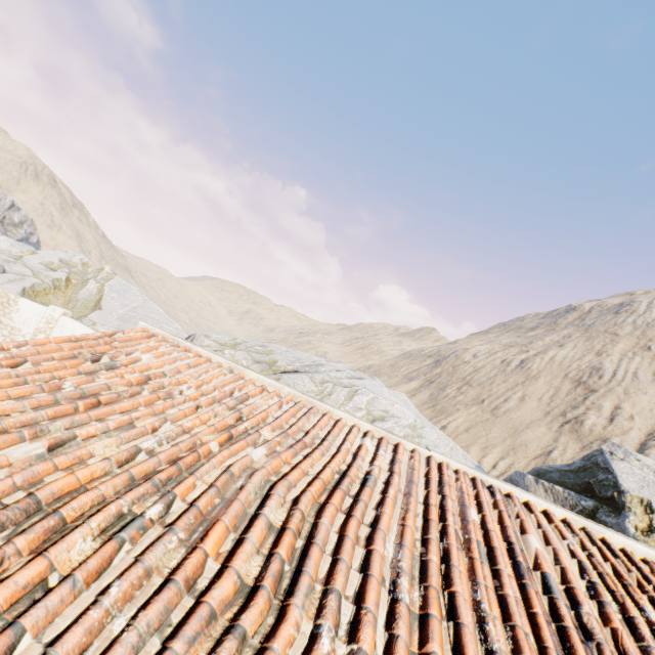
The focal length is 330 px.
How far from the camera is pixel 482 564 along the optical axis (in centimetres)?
243

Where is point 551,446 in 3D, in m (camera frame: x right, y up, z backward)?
(20.09, -10.71, -29.42)

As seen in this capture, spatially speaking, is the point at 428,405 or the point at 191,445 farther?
the point at 428,405

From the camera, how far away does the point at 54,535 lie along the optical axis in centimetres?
174

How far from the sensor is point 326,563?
208 cm

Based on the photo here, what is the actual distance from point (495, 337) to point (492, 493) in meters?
72.2

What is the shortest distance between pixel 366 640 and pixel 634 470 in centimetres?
1512

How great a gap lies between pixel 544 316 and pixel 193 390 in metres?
85.9

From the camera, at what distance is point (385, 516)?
2588 mm

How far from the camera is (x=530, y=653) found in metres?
1.88

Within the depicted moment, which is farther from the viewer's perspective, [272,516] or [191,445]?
[191,445]

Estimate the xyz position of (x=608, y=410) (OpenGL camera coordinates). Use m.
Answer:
(27.99, -8.31, -32.62)

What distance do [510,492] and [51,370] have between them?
4.85m

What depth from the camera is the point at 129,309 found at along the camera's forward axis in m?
19.5

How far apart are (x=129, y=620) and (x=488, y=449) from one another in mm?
34937

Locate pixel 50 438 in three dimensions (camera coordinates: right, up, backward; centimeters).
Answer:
(-190, -76, -225)

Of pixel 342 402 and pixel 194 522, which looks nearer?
pixel 194 522

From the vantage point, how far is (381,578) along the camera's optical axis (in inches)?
81.7

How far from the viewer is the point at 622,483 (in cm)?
1116

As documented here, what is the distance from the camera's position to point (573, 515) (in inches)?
136

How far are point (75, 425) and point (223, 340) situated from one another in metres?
13.7

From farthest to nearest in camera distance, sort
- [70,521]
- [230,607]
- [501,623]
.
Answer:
1. [501,623]
2. [70,521]
3. [230,607]

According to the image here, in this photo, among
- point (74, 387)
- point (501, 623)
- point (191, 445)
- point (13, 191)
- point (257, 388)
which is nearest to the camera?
point (501, 623)
